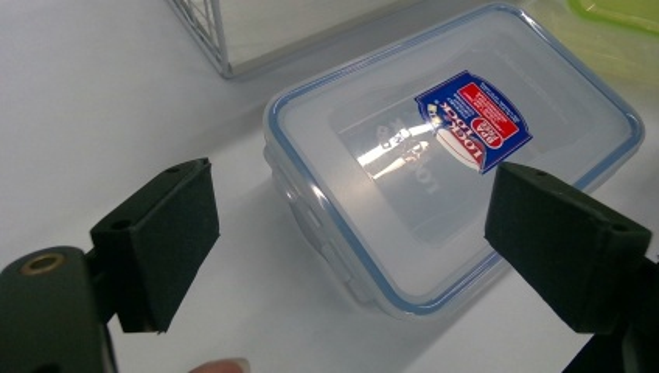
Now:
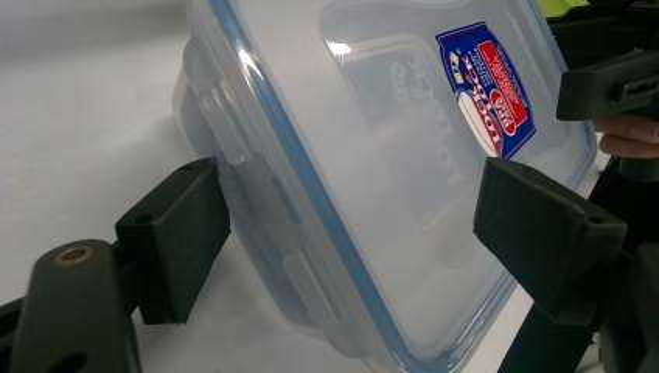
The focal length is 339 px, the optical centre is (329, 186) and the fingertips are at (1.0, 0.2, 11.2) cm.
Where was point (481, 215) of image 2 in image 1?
[493, 221]
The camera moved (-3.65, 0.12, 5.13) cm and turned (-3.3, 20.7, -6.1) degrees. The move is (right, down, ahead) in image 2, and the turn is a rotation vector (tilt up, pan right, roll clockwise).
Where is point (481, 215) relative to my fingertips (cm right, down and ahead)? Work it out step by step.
In image 1: (493, 221)
Lens distortion: small
Without the rotation = (493, 221) rotated by (3.3, -20.7, 6.1) degrees = (356, 208)
Shift in x = 356 - 481 = -125 px
Pixels from centre = 356 - 329 = 27 px
Depth = (focal length * move right - pixels from centre * move ahead) / shift = (339 * (-3.65) - 27 * 5.13) / (-125) = (-1237.35 - 138.51) / (-125) = -1375.86 / (-125) = 11.0 cm
Right of the camera = (x - centre x) * depth / focal length = (481 - 329) * 11.0 / 339 = 4.9 cm
Down from the camera = (y - centre y) * depth / focal length = (215 - 186) * 11.0 / 339 = 0.9 cm
From the fingertips = (right, down, depth) - fingertips = (4.9, 0.9, 11.0) - (1.0, 0.2, 11.2) = (3.9, 0.7, -0.2) cm
Between the fingers? maybe
